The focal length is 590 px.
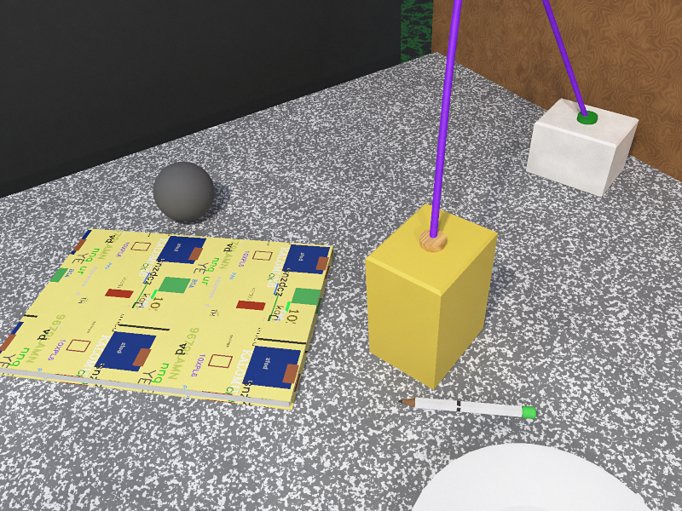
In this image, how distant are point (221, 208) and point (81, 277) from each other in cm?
15.0

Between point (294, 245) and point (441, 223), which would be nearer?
point (441, 223)

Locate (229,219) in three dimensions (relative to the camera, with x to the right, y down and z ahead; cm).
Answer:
(-11.1, -3.6, 58.7)

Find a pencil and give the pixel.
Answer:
(471, 407)

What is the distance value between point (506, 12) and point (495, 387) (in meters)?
0.48

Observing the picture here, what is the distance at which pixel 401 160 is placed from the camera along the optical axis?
2.113 ft

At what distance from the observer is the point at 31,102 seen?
0.71 m

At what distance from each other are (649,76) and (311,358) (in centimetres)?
42.6

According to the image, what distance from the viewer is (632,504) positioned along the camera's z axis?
33.9 cm

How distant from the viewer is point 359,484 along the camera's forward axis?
1.236ft

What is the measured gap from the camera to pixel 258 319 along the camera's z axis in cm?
47.0

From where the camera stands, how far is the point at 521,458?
1.199ft

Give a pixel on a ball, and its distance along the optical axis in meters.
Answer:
[183,191], 0.548 meters

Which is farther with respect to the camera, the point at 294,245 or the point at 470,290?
the point at 294,245

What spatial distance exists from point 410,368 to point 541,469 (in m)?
0.11

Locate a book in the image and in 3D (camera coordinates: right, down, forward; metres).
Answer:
(176,317), at (-0.134, 0.050, 0.478)

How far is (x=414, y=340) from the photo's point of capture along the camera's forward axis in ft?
1.32

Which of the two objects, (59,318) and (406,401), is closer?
(406,401)

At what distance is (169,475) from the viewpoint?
389 millimetres

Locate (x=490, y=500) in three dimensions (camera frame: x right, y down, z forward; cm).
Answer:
(9.1, 14.9, 35.7)
